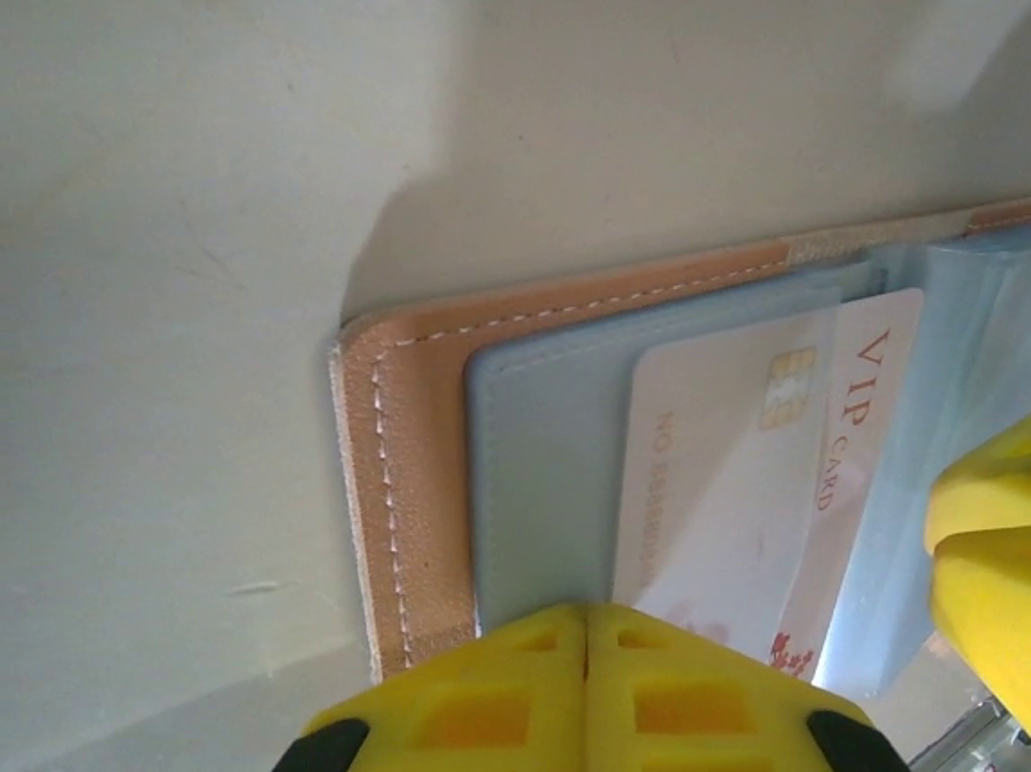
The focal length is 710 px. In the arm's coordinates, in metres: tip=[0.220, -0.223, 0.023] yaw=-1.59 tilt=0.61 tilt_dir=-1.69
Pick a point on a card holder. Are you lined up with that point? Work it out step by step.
Card holder: at (405, 469)
Where the gripper would land, going straight down: (551, 599)
Offset right in the picture ≈ -0.019 m
Offset up in the picture ≈ 0.034 m
Picture right, in the arm's axes = (cos(yaw), sin(yaw)) = (cos(-1.59), sin(-1.59)) = (-0.019, -1.000)
Picture up, in the arm's axes = (-sin(yaw), cos(yaw)) = (1.000, -0.019)
Move = offset right · picture right + offset up · picture up = -0.019 · (-0.019, -1.000) + 0.034 · (1.000, -0.019) = (0.034, 0.018) m
Target = tip + move = (0.220, -0.223) + (0.034, 0.018) = (0.254, -0.205) m
Length of the move = √(0.034² + 0.018²) = 0.038 m
Lined up (within 0.02 m)? 0.038 ≥ 0.02, so no
